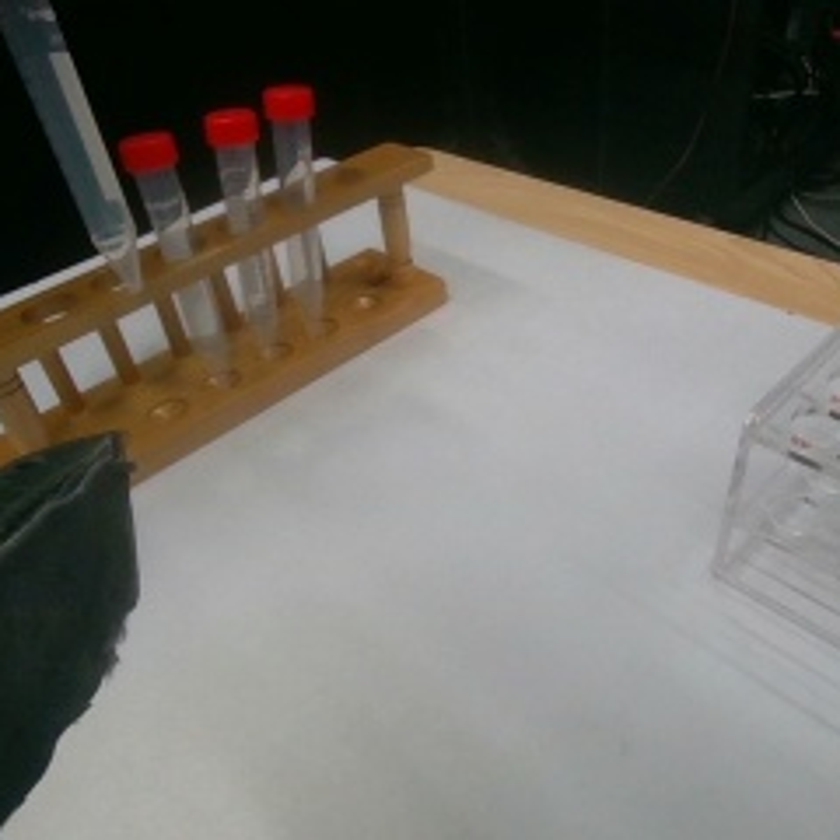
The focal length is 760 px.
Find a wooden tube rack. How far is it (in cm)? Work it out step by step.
Pixel: (166, 404)
Edges: (1, 424), (406, 249)
Size in pixels = sqrt((406 - 1)**2 + (424 - 249)**2) = 441 px
Real size ~ 21.5 cm
Distance = focal length * real size / size in pixels = 760 * 21.5 / 441 = 37.1 cm
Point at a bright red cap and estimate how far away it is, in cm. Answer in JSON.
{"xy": [285, 96], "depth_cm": 32.6}
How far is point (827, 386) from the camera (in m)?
0.24
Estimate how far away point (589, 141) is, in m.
1.54
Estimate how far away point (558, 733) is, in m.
0.23
